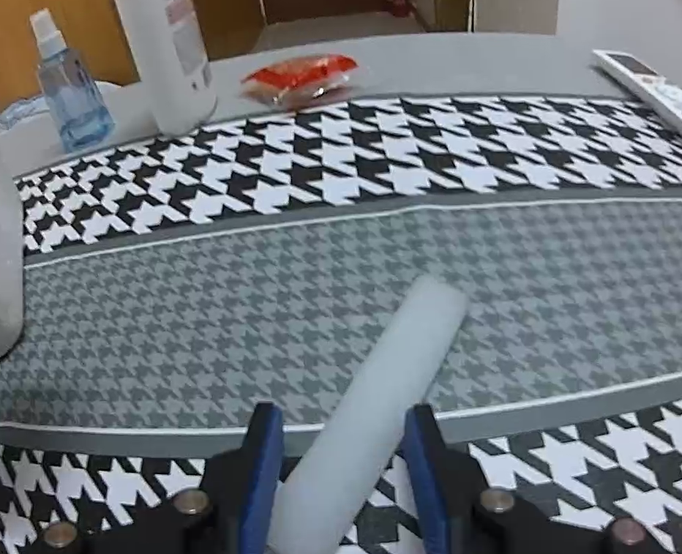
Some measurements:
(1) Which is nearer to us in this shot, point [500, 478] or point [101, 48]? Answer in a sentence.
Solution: The closer one is point [500, 478].
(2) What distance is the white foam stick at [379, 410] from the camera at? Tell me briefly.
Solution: Depth: 130mm.
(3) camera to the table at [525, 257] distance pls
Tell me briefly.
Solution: Estimated at 180mm.
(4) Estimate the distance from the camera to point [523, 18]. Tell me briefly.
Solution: About 1212mm from the camera.
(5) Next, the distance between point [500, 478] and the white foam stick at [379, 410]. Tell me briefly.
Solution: About 43mm apart.
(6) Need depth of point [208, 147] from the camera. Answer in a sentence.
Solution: The depth is 280mm.
